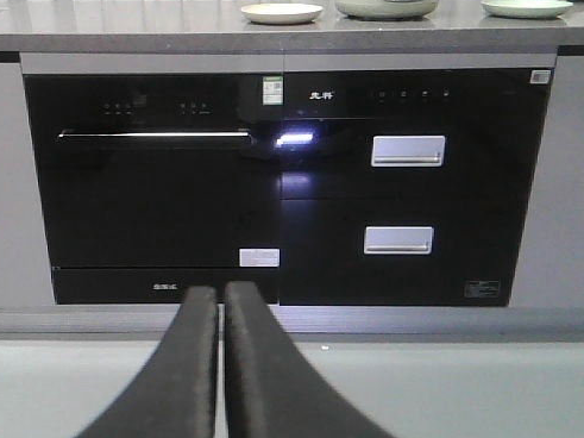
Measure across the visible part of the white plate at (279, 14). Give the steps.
Actual size: about 17.0 cm
Opposite edges: (244, 14), (319, 14)
Apparent size = 319 - 244 = 75 px
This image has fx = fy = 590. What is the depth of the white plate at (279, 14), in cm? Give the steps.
Depth = focal length * actual size / apparent size = 590 * 17.0 / 75 = 133.7 cm
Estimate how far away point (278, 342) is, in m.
0.09
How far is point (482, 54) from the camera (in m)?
1.27
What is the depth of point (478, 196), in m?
1.40
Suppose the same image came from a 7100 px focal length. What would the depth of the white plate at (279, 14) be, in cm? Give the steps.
Depth = focal length * actual size / apparent size = 7100 * 17.0 / 75 = 1609.3 cm
